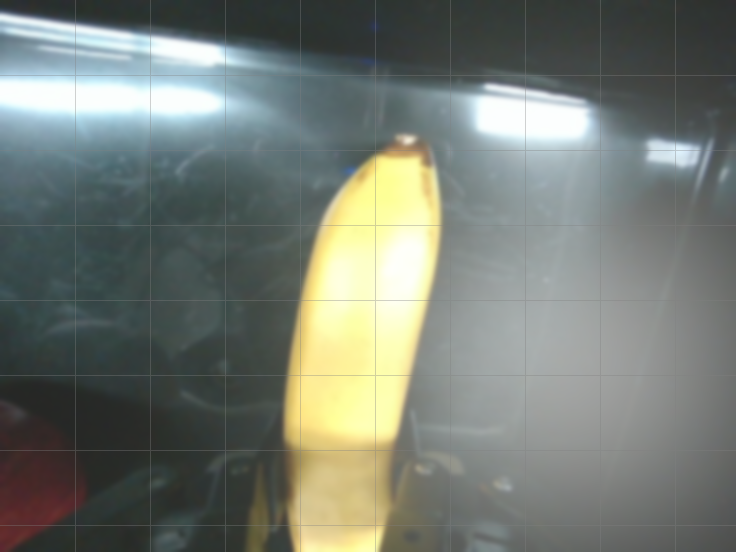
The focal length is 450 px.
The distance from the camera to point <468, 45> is 11.9 cm.
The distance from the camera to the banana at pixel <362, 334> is 11.2 cm.
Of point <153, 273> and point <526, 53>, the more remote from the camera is point <153, 273>.
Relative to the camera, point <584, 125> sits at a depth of 13.8 cm.
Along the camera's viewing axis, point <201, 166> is 14.1 cm out.
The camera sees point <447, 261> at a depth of 14.9 cm.
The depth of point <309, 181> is 14.2 cm.
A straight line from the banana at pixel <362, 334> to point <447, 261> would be 5.0 cm long.
